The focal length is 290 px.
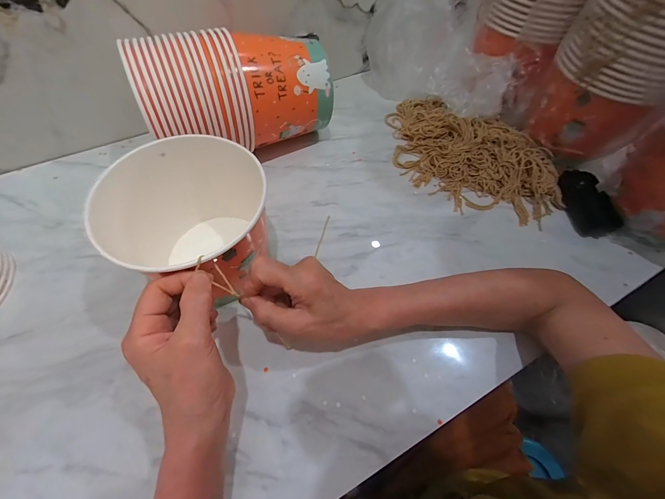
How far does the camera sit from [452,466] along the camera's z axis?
1.426 feet

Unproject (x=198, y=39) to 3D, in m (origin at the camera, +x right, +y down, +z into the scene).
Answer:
(-0.166, -0.259, 0.361)

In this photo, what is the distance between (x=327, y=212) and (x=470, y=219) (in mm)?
216

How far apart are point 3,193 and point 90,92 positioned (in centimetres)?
20.1

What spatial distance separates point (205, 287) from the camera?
241 mm

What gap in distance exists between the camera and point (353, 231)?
42.3 centimetres

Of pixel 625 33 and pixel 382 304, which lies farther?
pixel 625 33

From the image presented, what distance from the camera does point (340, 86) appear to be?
23.38 inches

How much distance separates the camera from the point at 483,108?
0.47 m

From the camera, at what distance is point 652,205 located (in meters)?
0.39

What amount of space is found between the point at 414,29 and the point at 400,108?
0.12 meters

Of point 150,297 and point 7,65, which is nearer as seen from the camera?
point 150,297

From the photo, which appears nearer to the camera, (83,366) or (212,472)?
(212,472)

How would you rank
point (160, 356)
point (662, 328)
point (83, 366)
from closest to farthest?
point (160, 356)
point (83, 366)
point (662, 328)

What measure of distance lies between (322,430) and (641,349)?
0.988ft

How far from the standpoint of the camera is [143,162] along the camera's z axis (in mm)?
308

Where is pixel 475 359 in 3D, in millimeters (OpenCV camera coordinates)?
(167, 129, 342)

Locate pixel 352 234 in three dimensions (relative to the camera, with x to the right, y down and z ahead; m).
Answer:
(0.029, -0.022, 0.421)

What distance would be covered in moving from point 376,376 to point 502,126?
444mm

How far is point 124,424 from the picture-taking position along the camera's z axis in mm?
299

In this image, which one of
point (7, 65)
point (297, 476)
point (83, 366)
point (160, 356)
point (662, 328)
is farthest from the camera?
point (662, 328)

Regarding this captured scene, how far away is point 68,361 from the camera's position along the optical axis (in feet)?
1.07

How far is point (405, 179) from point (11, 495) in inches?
22.64
